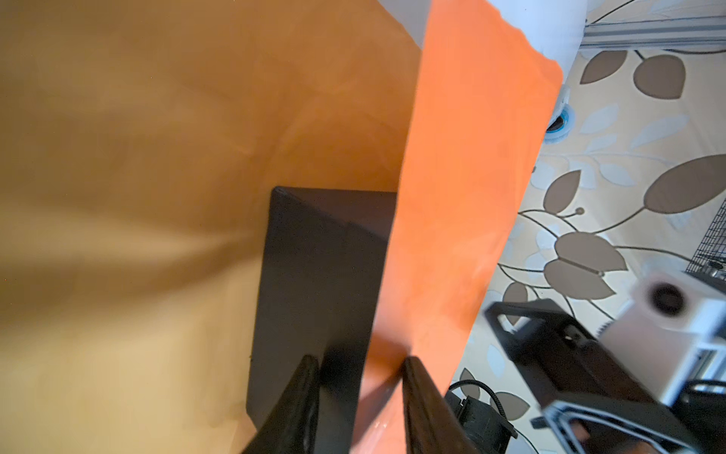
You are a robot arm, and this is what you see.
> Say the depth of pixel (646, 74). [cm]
54.7 cm from the camera.
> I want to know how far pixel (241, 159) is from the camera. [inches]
It's 3.7 in away.
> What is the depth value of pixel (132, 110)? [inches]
Somewhere near 2.7 in.
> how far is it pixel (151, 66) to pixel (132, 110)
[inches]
The distance is about 0.5 in.
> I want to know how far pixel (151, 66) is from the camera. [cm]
6.8 cm from the camera.
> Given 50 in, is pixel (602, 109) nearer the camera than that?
yes
